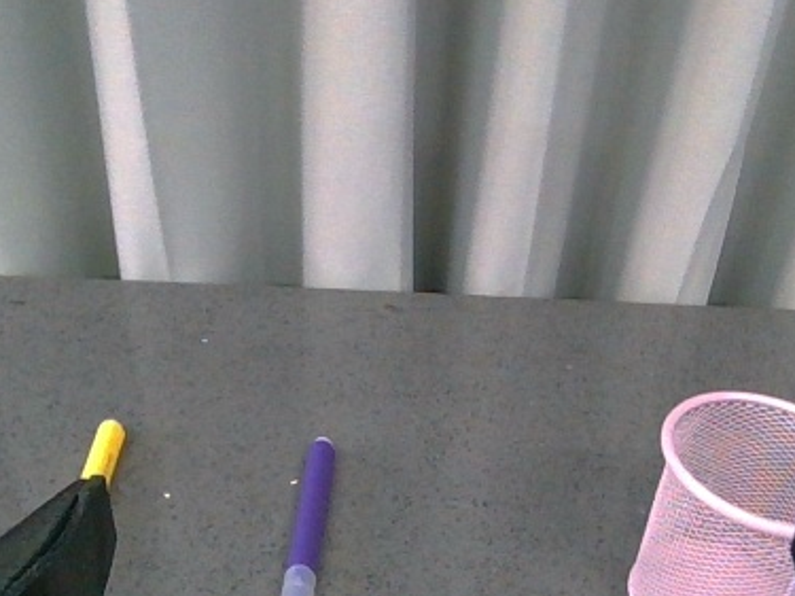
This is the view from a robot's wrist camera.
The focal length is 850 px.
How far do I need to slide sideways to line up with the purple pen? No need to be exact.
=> 4 cm left
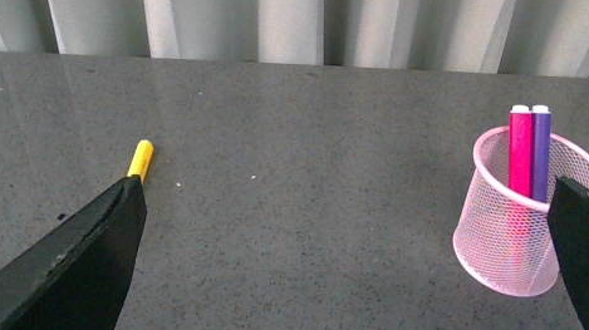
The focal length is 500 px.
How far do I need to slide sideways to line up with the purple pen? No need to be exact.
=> 17 cm right
